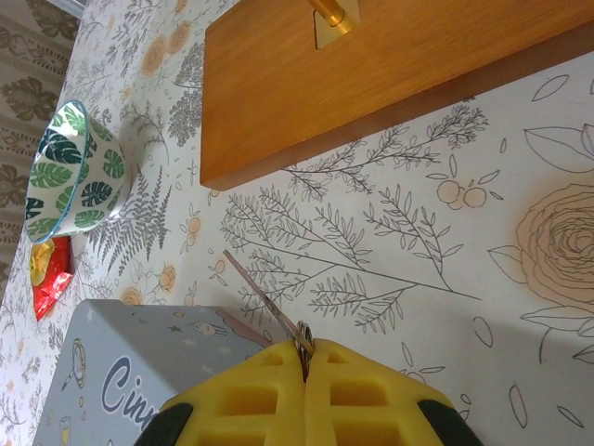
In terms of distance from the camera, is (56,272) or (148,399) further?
(56,272)

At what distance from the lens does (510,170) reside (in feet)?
0.44

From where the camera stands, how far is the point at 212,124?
0.23 metres

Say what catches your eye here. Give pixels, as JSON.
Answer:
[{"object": "bowl", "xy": [74, 167]}]

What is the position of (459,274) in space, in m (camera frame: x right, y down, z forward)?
(0.061, 0.020, 0.138)

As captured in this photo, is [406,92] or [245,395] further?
[406,92]

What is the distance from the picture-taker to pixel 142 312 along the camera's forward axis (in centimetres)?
17.0

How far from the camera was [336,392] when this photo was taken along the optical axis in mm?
69

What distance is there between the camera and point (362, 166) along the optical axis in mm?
174

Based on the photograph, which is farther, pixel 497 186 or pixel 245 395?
pixel 497 186

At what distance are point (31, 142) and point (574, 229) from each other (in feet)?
2.30

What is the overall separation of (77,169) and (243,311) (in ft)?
0.84

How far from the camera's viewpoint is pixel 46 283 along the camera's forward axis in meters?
0.37

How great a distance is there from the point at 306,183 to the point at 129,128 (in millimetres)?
239

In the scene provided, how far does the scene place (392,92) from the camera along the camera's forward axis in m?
0.15

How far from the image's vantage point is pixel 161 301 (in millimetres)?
260

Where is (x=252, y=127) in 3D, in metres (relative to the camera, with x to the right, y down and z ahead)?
(-0.026, -0.053, 0.204)

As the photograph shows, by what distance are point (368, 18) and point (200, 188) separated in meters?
0.15
